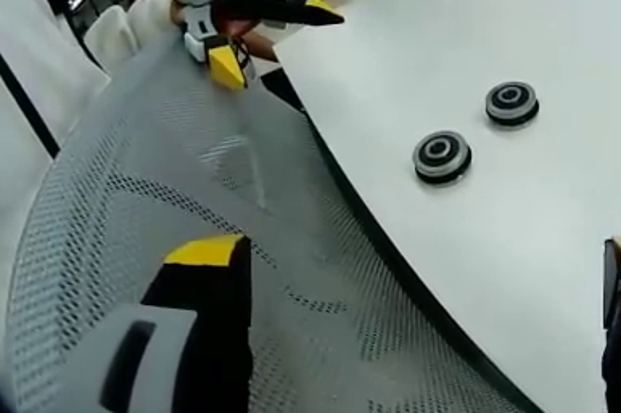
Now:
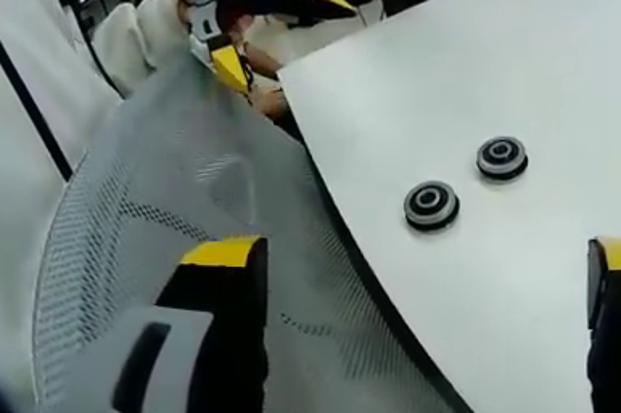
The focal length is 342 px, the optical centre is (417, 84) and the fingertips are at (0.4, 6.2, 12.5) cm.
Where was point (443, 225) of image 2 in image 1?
[454, 176]
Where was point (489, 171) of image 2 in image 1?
[499, 116]
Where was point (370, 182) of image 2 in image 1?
[376, 146]
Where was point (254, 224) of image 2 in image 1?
[257, 201]
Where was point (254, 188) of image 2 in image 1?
[258, 168]
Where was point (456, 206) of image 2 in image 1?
[467, 156]
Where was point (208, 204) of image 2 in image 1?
[206, 179]
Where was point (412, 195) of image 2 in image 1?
[421, 146]
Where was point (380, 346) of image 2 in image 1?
[398, 319]
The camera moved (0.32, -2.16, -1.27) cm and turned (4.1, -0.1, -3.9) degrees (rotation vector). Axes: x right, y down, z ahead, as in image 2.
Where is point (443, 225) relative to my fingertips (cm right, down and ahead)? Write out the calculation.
Match in image 1: (454, 176)
Lens distortion: too large to triangulate
Depth ≈ 24.4 cm
Right of the camera ≈ 1.9 cm
Down from the camera ≈ 10.7 cm
From the fingertips = (right, down, depth) - fingertips = (1.9, 10.7, 24.4) - (0.4, 6.2, 12.5) = (1.5, 4.5, 11.9) cm
Between the fingers? no
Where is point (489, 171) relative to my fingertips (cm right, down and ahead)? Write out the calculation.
Match in image 1: (499, 116)
Lens distortion: too large to triangulate
Depth ≈ 26.9 cm
Right of the camera ≈ 5.9 cm
Down from the camera ≈ 7.1 cm
From the fingertips = (right, down, depth) - fingertips = (5.9, 7.1, 26.9) - (0.4, 6.2, 12.5) = (5.5, 0.9, 14.4) cm
Between the fingers? no
